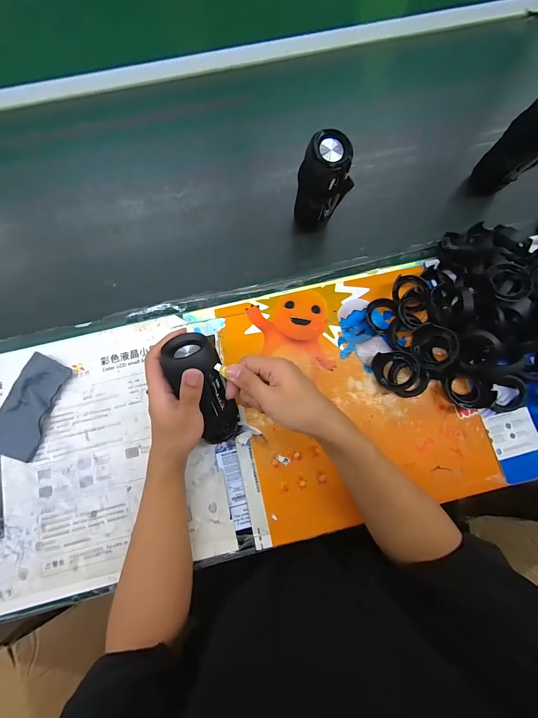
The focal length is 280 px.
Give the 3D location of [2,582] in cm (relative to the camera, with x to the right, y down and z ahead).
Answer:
(-37.2, 31.2, 39.4)

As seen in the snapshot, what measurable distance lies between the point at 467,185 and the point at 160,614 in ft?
2.740

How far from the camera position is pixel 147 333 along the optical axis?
0.466m

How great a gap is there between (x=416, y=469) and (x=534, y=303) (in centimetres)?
30.5

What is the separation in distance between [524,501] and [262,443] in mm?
665

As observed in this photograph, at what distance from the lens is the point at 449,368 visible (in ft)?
1.391

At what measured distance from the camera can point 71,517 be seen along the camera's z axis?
0.412m

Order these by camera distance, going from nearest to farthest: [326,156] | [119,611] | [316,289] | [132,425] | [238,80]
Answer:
[119,611] → [326,156] → [132,425] → [316,289] → [238,80]

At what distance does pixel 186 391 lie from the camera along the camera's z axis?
310 millimetres

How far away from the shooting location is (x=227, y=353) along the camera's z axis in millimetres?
457

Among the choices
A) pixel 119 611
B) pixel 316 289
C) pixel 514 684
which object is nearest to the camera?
pixel 514 684

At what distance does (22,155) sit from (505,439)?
3.335 ft

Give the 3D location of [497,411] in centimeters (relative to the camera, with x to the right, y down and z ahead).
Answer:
(35.5, 8.1, 44.0)

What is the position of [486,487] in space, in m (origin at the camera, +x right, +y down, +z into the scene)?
(0.320, 0.189, 0.417)

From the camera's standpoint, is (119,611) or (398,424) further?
(398,424)

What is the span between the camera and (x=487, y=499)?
2.394 feet

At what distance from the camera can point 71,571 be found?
1.305ft

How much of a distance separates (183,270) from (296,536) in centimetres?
46.9

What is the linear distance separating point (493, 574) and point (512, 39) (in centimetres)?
108.6

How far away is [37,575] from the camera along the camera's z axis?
398 millimetres

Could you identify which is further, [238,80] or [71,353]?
[238,80]

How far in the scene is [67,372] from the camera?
44.7 cm

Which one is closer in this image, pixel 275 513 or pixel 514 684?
pixel 514 684
